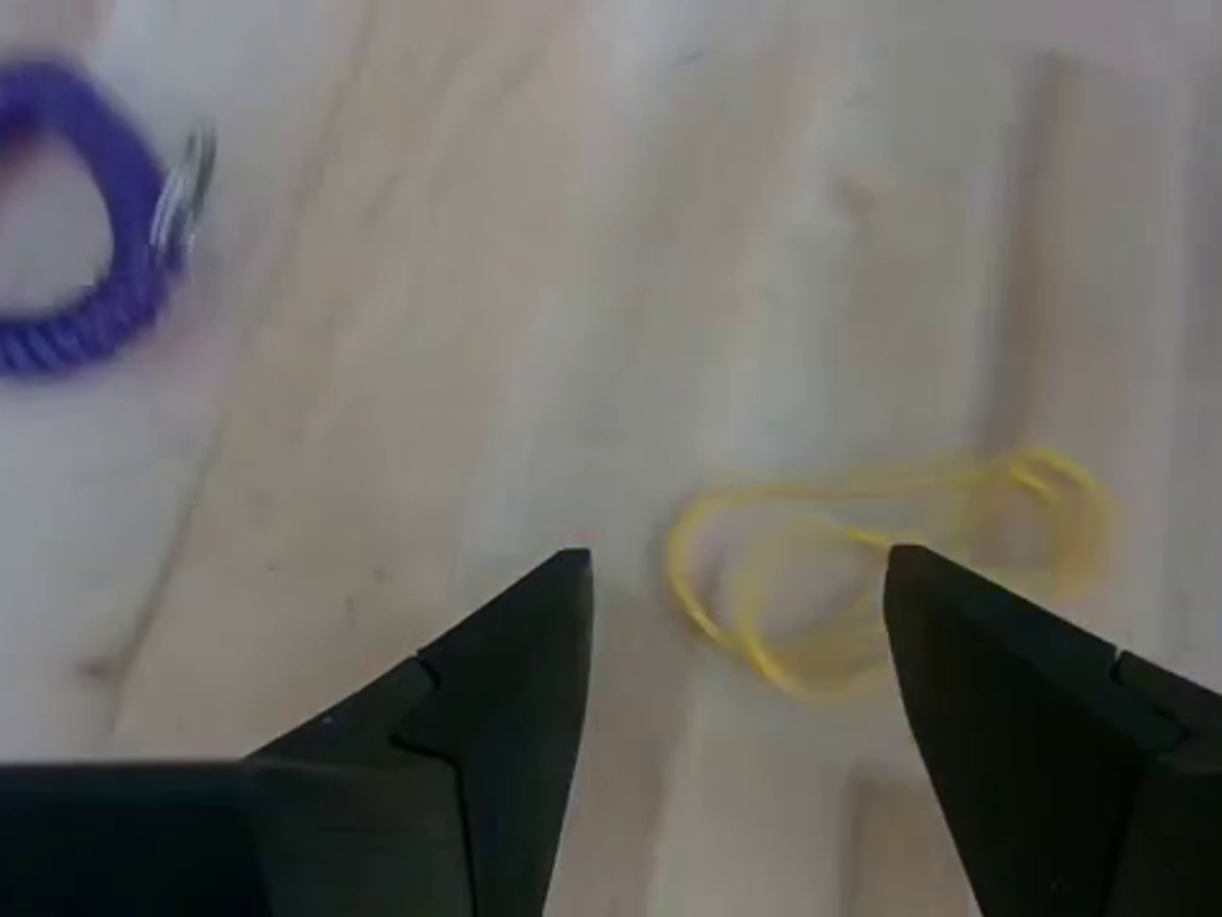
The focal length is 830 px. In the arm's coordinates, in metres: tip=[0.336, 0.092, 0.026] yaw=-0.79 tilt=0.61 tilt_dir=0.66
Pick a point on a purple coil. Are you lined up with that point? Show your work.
Purple coil: at (31, 98)
Spot straight below the gripper: (722, 616)
Offset right in the image ≈ -0.118 m
Offset up in the image ≈ 0.084 m
Image right, in the arm's axes = (cos(yaw), sin(yaw)) = (cos(-0.79), sin(-0.79)) = (0.704, -0.710)
Image up, in the arm's axes = (-sin(yaw), cos(yaw)) = (0.710, 0.704)
Move = offset right × image right + offset up × image up = -0.118 × (0.704, -0.710) + 0.084 × (0.710, 0.704) = (-0.023, 0.143) m
New position = tip + move = (0.336, 0.092) + (-0.023, 0.143) = (0.313, 0.235) m
Length of the move = √((-0.023)² + 0.143²) = 0.145 m
Lined up (within 0.02 m)? 0.145 ≥ 0.02, so no
